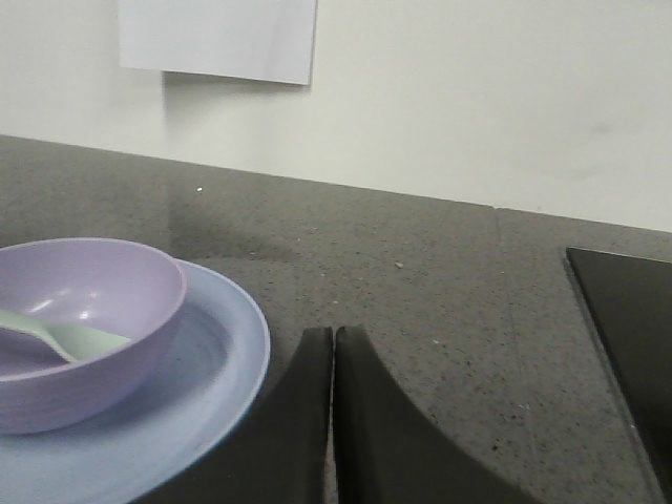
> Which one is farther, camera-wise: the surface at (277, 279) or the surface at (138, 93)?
the surface at (138, 93)
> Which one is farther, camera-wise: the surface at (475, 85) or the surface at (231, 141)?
the surface at (231, 141)
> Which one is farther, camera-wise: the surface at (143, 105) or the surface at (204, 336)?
the surface at (143, 105)
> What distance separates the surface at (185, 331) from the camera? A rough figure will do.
33 cm
